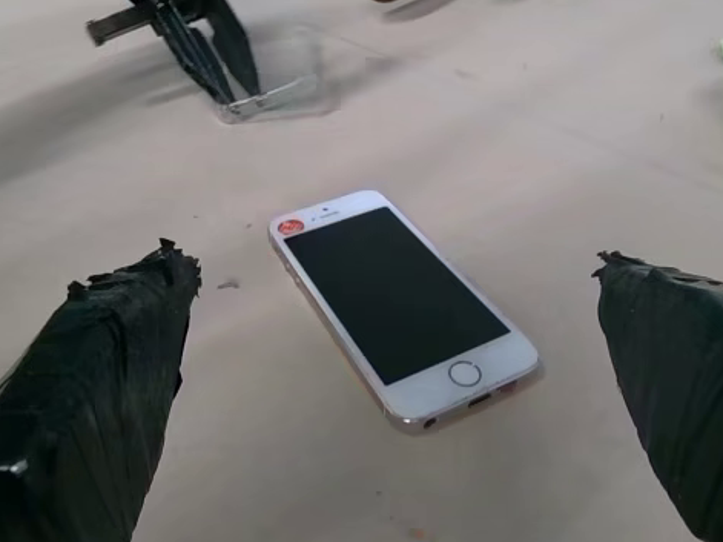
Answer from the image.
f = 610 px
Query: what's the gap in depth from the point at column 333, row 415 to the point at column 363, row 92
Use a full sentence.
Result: Measured from the camera, the point at column 363, row 92 sits behind the point at column 333, row 415 by 16.2 cm.
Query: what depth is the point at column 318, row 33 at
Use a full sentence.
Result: Measured from the camera, the point at column 318, row 33 is 43.2 cm away.
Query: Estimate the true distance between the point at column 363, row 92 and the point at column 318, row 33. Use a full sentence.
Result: The distance separating the point at column 363, row 92 and the point at column 318, row 33 is roughly 11.3 cm.
